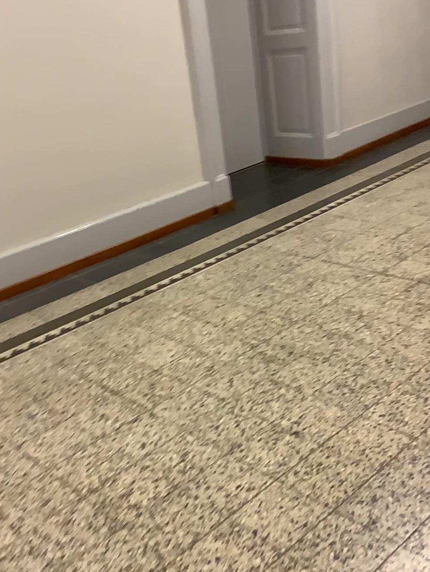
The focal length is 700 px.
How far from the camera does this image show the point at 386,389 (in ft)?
7.76

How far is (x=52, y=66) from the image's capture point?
141 inches

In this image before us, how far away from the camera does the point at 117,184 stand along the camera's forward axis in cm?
404

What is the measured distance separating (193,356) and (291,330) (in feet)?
1.39

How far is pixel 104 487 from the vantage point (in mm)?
2051

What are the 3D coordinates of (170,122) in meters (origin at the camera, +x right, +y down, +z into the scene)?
(-0.27, -1.00, 4.22)

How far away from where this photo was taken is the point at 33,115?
3.57 m

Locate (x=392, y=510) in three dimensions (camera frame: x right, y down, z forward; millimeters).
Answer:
(465, 589, 1824)

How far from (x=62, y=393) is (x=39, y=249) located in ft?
4.31

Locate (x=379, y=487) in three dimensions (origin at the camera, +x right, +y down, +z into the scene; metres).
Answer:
(0.45, 0.56, 1.91)

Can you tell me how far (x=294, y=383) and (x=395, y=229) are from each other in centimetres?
161

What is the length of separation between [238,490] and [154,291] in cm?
158

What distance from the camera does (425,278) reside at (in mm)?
3142

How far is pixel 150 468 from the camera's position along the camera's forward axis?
211 cm

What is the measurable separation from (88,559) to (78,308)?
5.53 ft

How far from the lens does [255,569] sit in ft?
5.55

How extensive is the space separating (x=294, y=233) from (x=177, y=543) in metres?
2.41

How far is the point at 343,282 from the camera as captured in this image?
3.23 meters
